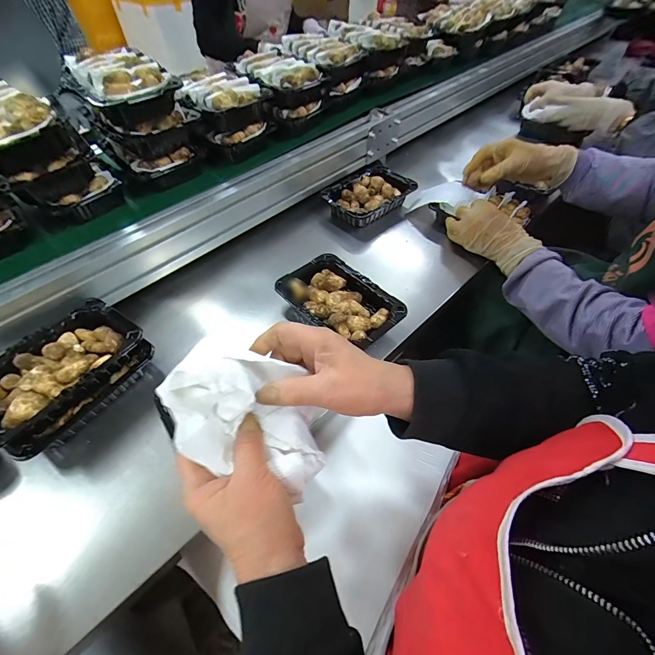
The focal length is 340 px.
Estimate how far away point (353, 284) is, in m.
0.521
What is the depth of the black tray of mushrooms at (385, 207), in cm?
73.1
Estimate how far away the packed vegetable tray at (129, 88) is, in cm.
49.9
